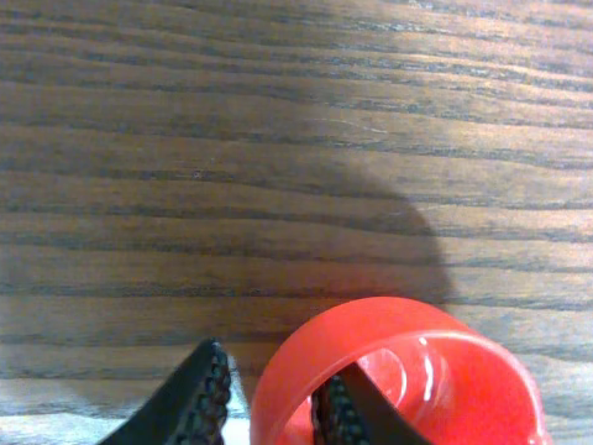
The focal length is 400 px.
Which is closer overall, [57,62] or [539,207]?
[57,62]

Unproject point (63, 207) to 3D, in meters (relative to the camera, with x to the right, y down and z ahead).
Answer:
(-0.054, -0.004, 0.090)

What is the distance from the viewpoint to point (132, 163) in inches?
3.63

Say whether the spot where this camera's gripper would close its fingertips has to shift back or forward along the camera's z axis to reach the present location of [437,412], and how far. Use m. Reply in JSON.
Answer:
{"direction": "forward", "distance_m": 0.019}

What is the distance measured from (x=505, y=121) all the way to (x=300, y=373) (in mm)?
87

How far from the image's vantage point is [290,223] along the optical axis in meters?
0.10

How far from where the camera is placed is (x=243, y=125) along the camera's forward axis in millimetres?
97

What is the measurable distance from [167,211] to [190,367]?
3.8 cm

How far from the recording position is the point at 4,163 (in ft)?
0.28

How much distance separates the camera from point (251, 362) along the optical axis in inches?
4.18

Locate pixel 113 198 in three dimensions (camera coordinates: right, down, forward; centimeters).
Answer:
(-4.3, -0.6, 9.2)

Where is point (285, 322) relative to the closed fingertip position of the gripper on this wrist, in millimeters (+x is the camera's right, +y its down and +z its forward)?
(3, -7, 12)

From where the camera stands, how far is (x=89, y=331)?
0.313 ft

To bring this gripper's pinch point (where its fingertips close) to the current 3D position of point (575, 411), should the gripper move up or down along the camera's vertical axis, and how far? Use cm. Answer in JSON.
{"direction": "down", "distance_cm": 2.8}

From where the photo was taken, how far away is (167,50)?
0.296ft

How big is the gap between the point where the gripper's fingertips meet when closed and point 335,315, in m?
0.02

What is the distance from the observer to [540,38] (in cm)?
11.2

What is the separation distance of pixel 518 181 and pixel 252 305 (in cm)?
8.3

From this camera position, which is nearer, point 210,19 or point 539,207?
point 210,19

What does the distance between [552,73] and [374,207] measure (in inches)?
2.48

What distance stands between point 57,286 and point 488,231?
11.5 centimetres

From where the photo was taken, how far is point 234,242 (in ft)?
0.33

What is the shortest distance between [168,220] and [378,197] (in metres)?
0.05

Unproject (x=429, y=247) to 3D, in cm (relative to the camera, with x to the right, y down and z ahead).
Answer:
(3.7, 0.7, 11.4)
